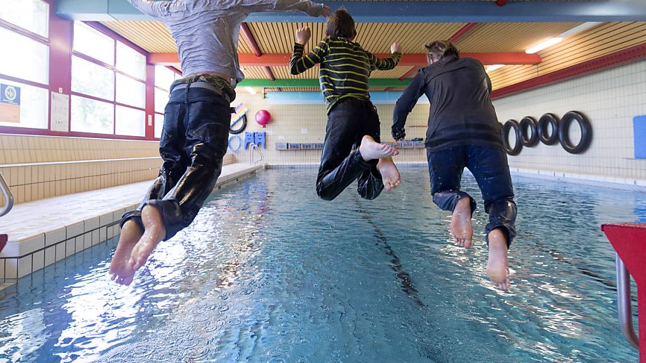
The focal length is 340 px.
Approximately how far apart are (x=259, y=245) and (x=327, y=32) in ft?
6.02

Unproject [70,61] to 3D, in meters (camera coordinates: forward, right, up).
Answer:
(7.33, -5.38, 2.56)

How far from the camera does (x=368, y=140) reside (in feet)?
6.87

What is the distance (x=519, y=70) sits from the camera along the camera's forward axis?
37.8ft

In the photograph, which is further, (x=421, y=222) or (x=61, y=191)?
(x=61, y=191)

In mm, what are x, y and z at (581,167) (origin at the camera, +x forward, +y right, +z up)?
(8969, 6725, 353)

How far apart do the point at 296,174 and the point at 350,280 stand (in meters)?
9.35

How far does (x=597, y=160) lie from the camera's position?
8477mm

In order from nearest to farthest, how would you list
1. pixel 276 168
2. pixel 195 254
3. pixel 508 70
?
pixel 195 254 < pixel 508 70 < pixel 276 168

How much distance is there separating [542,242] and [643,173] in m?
6.60

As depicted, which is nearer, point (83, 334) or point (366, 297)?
point (83, 334)

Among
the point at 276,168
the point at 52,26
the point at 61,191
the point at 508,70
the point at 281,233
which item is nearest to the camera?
the point at 281,233

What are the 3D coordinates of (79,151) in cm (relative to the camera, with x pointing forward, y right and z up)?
(634, -447, 55)

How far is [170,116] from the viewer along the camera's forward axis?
1.68 m

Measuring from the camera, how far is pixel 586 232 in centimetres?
336

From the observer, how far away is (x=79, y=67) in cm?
782

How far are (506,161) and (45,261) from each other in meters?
3.23

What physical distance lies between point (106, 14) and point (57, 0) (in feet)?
3.77

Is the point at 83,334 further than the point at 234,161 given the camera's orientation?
No

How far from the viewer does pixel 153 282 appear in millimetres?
2238

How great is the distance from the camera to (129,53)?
9.70m

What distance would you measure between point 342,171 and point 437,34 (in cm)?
793

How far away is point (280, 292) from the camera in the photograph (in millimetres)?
2051
